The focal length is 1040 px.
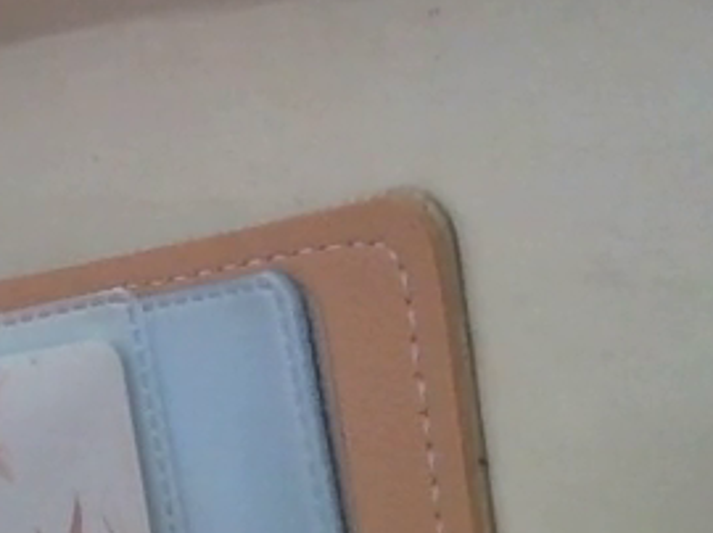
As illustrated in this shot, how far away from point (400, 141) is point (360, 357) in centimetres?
1.8

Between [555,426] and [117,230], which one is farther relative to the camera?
[117,230]

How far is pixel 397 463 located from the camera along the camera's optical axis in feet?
0.27

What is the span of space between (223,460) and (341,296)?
0.060ft

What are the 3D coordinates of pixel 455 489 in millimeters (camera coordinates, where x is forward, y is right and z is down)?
(81, 8, 18)

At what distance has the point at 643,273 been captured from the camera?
0.238 feet

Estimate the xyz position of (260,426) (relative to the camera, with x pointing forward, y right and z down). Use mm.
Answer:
(88, -8, 14)

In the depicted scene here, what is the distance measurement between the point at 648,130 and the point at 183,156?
0.171 ft

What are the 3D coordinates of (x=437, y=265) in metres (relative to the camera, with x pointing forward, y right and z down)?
(0.083, 0.006, 0.000)

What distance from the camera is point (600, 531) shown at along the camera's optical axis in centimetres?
7.6

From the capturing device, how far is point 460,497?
8.1 cm

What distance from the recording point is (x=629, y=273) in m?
0.07

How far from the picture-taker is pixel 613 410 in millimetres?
75

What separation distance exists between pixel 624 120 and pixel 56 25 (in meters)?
0.08

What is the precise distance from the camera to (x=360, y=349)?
0.280 ft

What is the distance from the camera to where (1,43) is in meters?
0.13

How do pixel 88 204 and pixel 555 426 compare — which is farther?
pixel 88 204

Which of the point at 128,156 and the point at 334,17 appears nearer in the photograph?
the point at 334,17

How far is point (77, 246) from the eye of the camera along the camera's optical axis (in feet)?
0.41

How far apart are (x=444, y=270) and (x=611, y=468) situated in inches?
0.79

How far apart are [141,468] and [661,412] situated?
0.05 m
